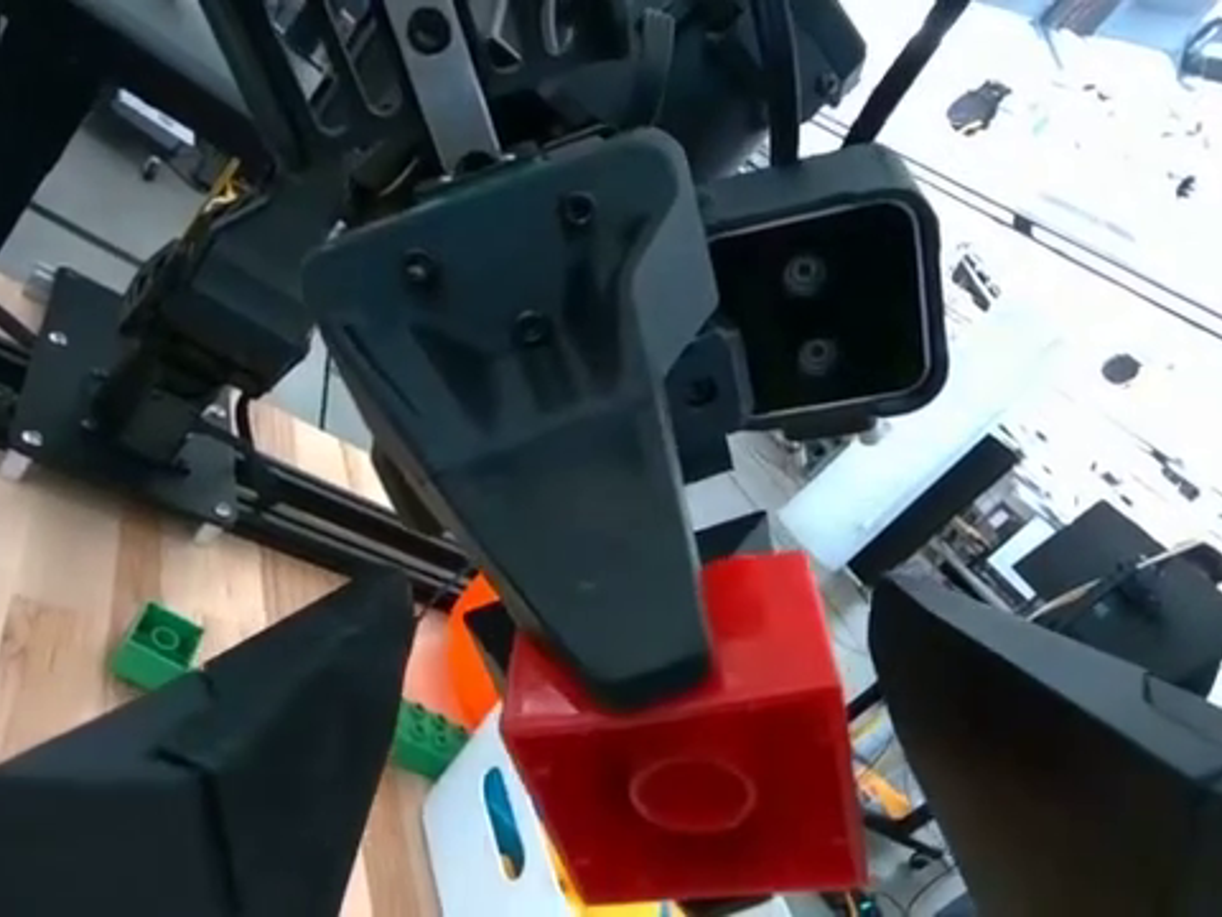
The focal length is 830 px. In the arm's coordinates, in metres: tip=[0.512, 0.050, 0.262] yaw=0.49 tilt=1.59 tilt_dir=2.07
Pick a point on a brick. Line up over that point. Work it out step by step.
Brick: at (706, 727)
Spot straight below the gripper: below the picture
Gap right in the picture ≈ 0.000 m
Gap up in the picture ≈ -0.032 m, ignoring height (the point only appears above the landing spot because of the viewpoint)
Picture right, in the arm's axes = (cos(yaw), sin(yaw)) = (cos(0.49), sin(0.49)) = (0.882, 0.471)
Picture up, in the arm's axes = (-sin(yaw), cos(yaw)) = (-0.471, 0.882)
Move = gap right · picture right + gap up · picture up = 0.000 · (0.882, 0.471) + (-0.032) · (-0.471, 0.882) = (0.015, -0.028) m
New position = tip + move = (0.512, 0.050) + (0.015, -0.028) = (0.527, 0.022) m
Distance to move = √(0.015² + (-0.028)²) = 0.032 m
Lined up before moving (within 0.02 m)? 0.032 ≥ 0.02, so no
